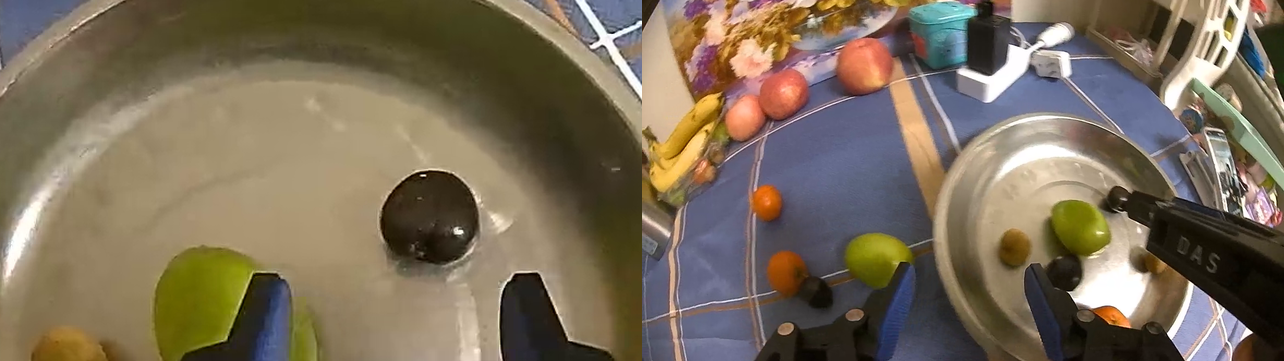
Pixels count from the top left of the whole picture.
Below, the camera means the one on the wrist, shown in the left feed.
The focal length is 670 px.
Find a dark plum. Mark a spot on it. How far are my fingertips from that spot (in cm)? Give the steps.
Where the fingertips would meet: pixel (396, 305), depth ~ 12.9 cm
Dark plum: pixel (429, 218), depth ~ 17.3 cm
Forward = object depth - fingertip depth = 17.3 - 12.9 = 4.4 cm
Right of the fingertips ~ 0.9 cm
Down from the fingertips ~ -1.1 cm
Distance = sqrt(forward**2 + right**2 + down**2) = sqrt(4.4**2 + 0.9**2 + (-1.1)**2) = 4.6 cm
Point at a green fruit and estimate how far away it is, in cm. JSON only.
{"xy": [210, 300], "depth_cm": 15.6}
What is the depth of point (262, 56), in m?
0.21
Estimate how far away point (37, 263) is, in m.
0.19
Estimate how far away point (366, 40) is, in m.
0.21
